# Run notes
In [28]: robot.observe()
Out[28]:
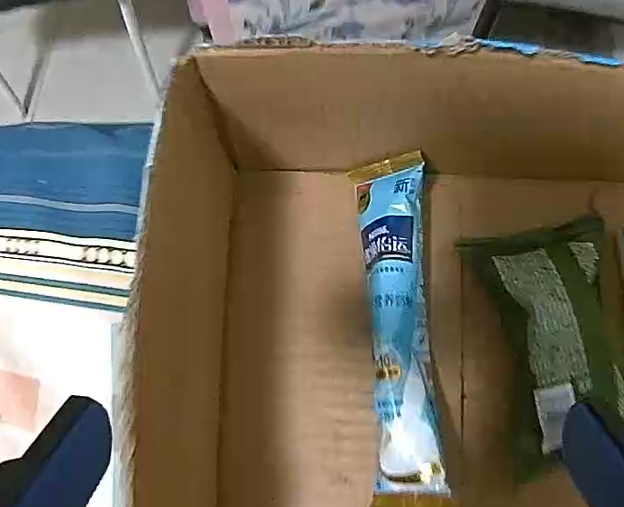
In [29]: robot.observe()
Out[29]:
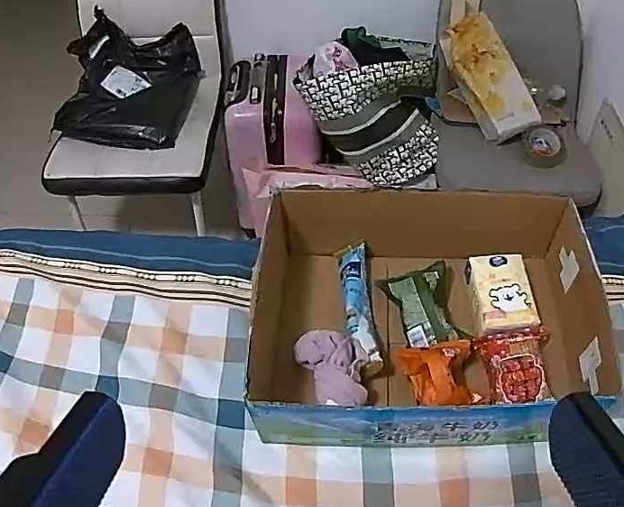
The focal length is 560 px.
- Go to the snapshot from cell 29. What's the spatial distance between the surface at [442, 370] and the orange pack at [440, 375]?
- 0.6 centimetres
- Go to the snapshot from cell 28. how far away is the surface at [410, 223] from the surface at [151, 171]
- 12.9 centimetres
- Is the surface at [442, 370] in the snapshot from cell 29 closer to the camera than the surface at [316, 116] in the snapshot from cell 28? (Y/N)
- N
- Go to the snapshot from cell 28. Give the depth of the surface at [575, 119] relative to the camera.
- 23.1 centimetres
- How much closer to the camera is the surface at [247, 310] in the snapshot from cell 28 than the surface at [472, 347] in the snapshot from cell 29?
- 29.0 centimetres
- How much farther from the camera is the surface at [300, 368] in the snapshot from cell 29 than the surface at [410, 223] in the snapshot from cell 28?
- 31.3 centimetres
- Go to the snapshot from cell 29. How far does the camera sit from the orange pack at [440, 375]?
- 53.7 centimetres
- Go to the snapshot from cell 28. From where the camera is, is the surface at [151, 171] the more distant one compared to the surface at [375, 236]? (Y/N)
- N
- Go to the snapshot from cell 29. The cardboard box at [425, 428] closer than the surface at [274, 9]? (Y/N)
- Y
